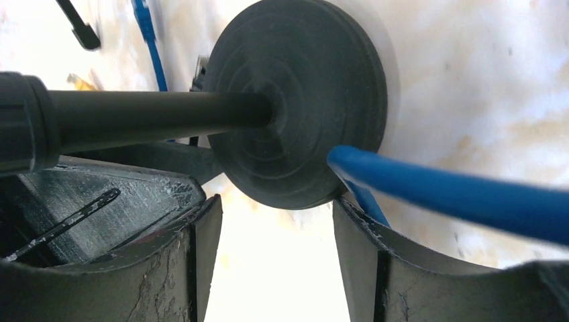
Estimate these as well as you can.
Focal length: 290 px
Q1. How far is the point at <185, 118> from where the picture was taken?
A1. 10.6 cm

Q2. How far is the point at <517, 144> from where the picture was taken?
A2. 10.3 cm

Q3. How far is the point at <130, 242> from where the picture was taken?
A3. 12.2 cm

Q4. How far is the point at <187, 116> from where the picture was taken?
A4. 10.6 cm

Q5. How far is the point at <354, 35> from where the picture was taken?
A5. 11.9 cm

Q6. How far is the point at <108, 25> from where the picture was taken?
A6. 25.8 cm

